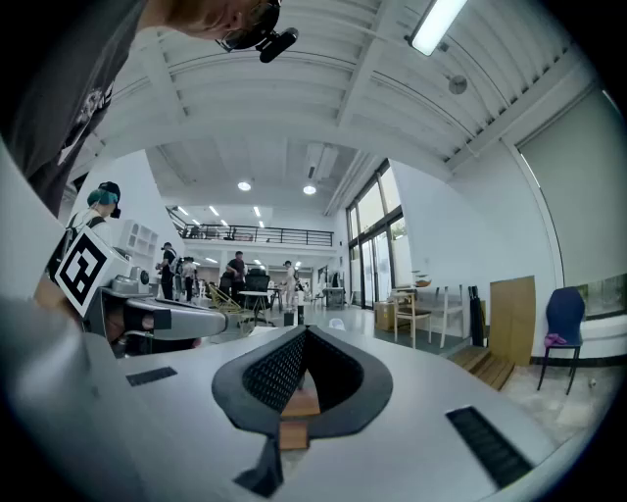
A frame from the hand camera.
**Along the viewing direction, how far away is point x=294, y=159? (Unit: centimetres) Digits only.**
510.8

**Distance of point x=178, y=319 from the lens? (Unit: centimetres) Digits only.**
10.6

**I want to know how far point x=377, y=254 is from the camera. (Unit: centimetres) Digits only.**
444.5

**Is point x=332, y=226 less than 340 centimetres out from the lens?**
Nope.

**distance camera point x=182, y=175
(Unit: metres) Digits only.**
5.183

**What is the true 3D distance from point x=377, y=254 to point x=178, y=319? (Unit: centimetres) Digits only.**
488.4

